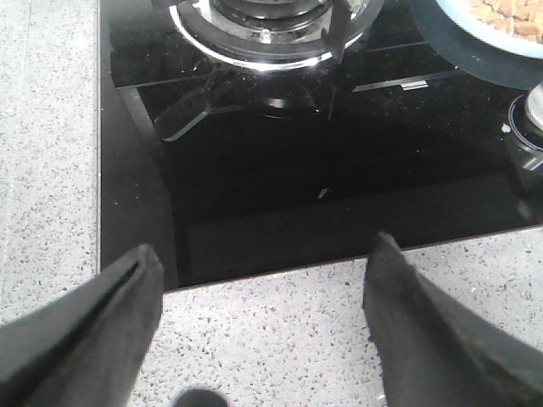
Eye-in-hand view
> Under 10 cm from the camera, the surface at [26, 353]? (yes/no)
Yes.
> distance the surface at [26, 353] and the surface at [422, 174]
26.3 cm.
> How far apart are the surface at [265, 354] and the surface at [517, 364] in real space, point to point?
19.0 cm.
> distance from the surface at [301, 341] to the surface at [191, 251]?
8.6 cm.
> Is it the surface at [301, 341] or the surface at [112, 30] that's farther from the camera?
The surface at [112, 30].
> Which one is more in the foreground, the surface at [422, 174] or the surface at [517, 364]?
The surface at [517, 364].
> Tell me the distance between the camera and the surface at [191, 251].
26.2 cm.
